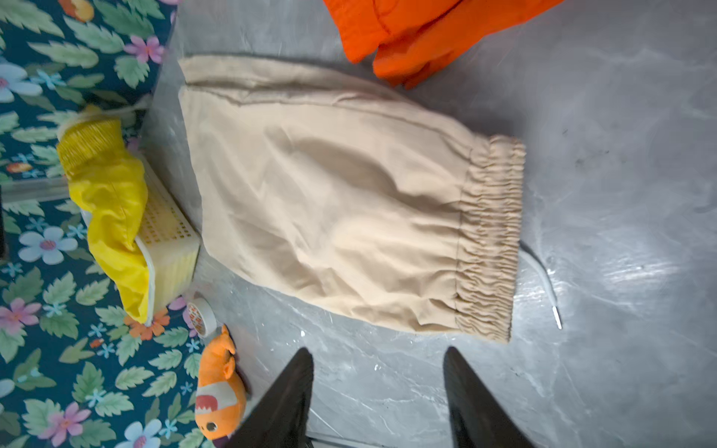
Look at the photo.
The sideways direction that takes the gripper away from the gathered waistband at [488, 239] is left.
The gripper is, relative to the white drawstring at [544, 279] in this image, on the left.
